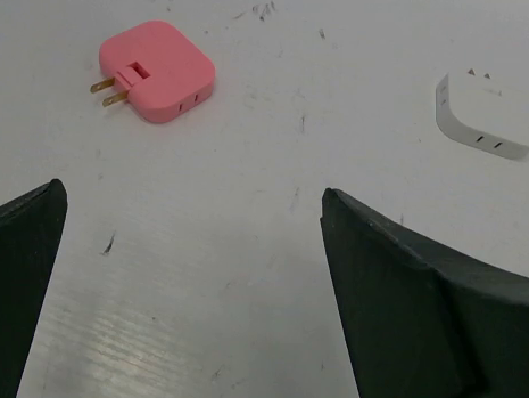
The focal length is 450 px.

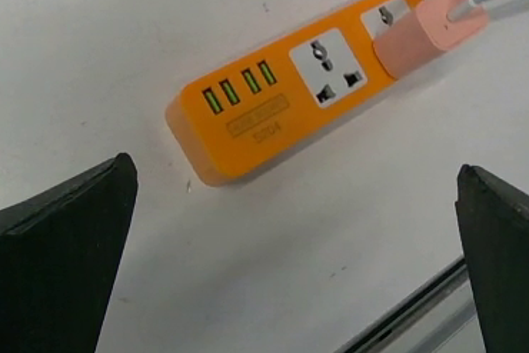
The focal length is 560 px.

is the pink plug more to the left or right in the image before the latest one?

Left.

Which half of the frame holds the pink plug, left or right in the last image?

Right.

